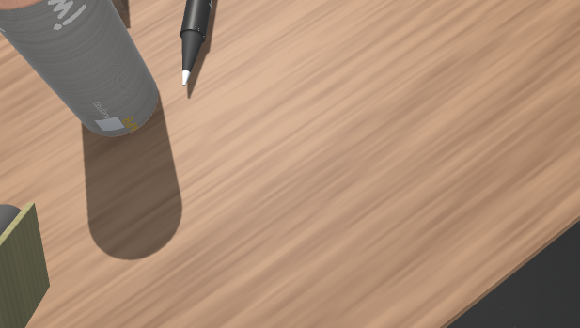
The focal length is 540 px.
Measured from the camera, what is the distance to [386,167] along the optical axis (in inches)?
12.70

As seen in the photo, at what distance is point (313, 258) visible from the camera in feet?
1.00

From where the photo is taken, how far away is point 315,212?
314mm

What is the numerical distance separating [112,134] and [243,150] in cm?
8.3

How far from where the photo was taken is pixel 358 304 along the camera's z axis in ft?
0.96

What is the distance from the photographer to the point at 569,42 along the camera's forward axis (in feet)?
1.14

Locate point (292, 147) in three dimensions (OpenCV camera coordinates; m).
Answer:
(0.002, -0.010, 0.331)

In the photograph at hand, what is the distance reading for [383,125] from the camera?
0.33 metres

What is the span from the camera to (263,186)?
322 millimetres

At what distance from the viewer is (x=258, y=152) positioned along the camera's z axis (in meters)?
0.33

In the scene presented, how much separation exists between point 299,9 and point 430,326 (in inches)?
8.64

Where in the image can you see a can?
(60, 22)

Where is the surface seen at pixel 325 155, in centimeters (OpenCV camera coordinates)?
(2.2, -0.5, 32.8)

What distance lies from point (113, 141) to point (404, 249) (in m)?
0.19

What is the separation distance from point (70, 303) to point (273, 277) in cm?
11.5
